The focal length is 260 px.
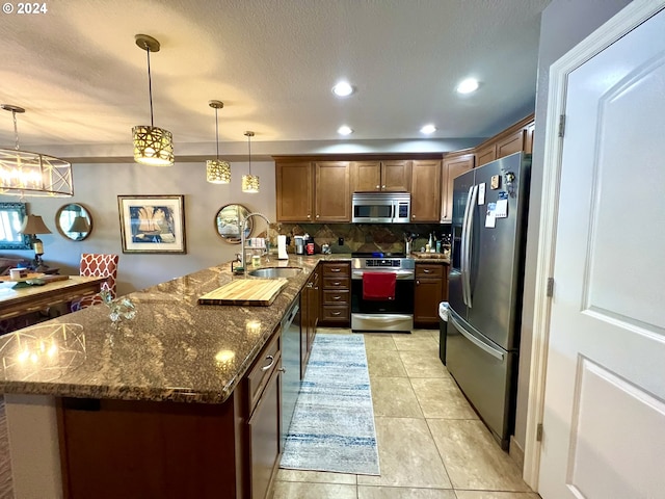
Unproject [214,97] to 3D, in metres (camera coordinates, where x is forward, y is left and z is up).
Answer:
(2.31, 1.05, 1.35)

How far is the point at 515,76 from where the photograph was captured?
78.6 inches

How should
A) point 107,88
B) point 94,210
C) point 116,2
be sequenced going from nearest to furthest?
1. point 116,2
2. point 107,88
3. point 94,210

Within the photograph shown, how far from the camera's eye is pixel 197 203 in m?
4.18

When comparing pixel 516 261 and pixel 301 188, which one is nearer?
pixel 516 261

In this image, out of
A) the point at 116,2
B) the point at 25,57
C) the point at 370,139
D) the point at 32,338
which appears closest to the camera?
the point at 32,338

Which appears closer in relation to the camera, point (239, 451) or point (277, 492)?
point (239, 451)

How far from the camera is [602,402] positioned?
1.01m

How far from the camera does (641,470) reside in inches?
34.7

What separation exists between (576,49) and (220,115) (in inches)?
110

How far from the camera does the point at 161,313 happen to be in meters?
1.28

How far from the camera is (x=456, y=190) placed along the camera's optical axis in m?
2.24

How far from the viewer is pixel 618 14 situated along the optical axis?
3.09 feet

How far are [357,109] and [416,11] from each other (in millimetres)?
1231

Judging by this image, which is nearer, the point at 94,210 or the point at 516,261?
the point at 516,261

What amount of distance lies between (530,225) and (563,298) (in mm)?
418

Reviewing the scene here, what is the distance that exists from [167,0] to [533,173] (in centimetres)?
208

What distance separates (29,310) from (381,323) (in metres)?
3.48

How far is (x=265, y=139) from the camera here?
3.57 metres

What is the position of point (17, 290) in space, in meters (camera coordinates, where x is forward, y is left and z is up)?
(2.35, 2.84, -0.37)

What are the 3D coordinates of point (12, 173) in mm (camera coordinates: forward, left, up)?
(2105, 2582, 617)

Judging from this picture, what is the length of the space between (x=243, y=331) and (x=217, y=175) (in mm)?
1792

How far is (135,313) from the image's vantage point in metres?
1.28
